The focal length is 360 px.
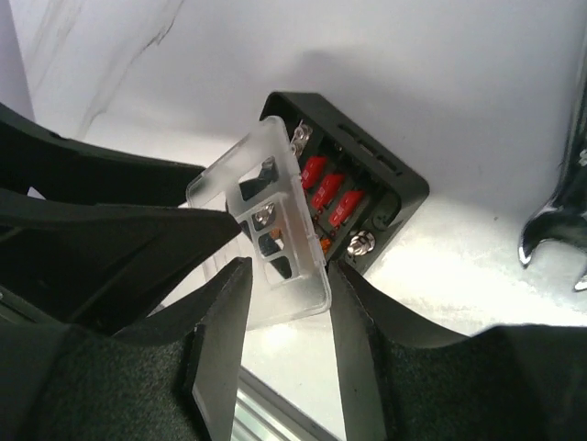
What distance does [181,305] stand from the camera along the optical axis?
92 mm

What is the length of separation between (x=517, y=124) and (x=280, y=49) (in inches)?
5.27

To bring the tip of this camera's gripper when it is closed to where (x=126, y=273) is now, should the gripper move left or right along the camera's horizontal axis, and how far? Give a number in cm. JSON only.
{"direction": "left", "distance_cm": 6.6}

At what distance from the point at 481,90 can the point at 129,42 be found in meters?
0.30

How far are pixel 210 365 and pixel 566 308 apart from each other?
0.15 metres

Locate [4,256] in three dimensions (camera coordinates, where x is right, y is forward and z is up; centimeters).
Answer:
(-10.3, 12.5, -1.2)

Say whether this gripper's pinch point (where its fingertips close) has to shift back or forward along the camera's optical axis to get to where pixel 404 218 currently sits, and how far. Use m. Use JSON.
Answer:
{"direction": "forward", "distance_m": 0.023}

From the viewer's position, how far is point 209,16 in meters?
0.24

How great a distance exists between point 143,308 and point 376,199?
11.7cm

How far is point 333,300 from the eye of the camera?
0.447ft

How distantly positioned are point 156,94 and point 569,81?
0.29 metres

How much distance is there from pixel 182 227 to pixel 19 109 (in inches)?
23.23

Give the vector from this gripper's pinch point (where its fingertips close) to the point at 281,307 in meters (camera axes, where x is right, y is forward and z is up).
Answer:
(-0.001, 0.021, -0.022)

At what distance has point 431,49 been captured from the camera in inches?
6.19

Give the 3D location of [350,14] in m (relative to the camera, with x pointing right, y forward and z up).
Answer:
(0.027, 0.177, 0.103)

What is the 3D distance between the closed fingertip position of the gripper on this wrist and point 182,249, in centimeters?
4.6

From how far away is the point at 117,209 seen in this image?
143 mm

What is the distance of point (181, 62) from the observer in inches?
10.80

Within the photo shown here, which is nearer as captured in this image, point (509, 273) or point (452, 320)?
point (509, 273)

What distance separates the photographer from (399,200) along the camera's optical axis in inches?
6.09

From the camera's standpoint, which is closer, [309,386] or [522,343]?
[522,343]

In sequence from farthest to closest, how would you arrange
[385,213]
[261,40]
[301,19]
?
[261,40] > [301,19] > [385,213]

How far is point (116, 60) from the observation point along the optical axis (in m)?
0.34

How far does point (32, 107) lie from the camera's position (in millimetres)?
552

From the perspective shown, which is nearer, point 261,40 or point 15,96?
point 261,40

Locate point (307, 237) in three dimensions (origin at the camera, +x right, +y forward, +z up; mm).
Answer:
(5, 155, -6)

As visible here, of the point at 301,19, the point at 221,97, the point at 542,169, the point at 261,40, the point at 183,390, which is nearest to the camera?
the point at 183,390
